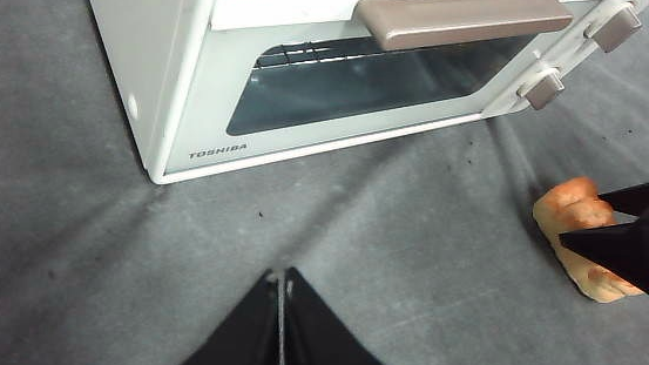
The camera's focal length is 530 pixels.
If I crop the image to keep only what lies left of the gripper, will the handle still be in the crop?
no
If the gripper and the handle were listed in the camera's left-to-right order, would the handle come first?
no
